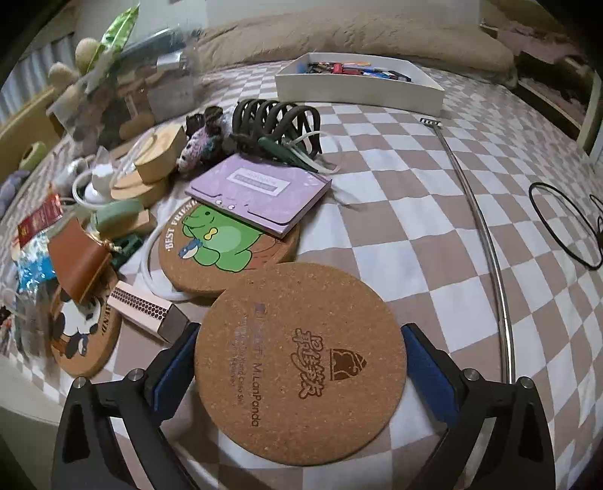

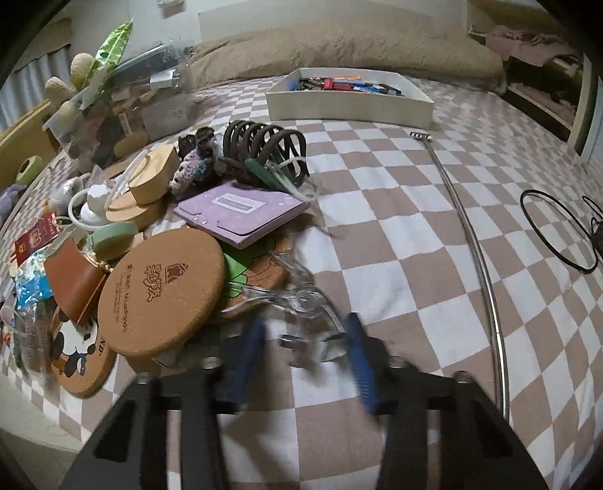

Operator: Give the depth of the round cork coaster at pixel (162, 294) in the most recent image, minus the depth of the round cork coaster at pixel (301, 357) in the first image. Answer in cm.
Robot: 2.3 cm
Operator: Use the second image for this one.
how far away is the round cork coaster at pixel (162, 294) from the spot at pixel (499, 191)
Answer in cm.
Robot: approximately 32.4 cm
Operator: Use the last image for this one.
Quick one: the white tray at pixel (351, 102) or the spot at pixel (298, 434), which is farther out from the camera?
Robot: the white tray at pixel (351, 102)
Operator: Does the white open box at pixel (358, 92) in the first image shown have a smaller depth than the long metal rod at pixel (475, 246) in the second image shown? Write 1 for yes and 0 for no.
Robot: 0
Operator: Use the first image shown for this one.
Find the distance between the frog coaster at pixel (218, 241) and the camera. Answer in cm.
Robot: approximately 13.5 cm
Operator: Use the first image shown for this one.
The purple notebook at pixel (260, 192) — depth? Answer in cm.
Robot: approximately 14.7 cm
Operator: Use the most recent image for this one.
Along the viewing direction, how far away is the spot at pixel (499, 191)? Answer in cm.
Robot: approximately 18.7 cm
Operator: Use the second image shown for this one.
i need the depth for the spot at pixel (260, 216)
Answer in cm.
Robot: approximately 14.9 cm
